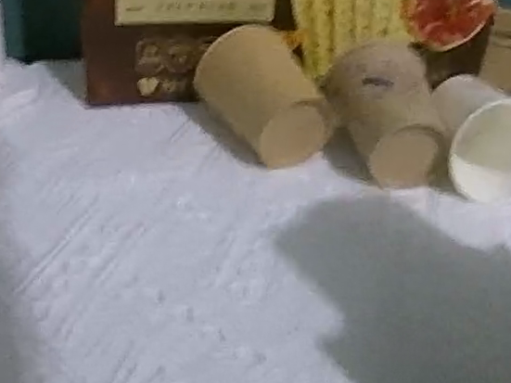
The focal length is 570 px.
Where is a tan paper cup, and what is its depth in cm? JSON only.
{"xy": [252, 82], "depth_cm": 33.9}
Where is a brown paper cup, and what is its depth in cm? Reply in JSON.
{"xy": [376, 87], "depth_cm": 34.3}
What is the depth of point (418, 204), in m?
0.347
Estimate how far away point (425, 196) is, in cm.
35.4
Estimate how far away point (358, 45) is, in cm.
36.7
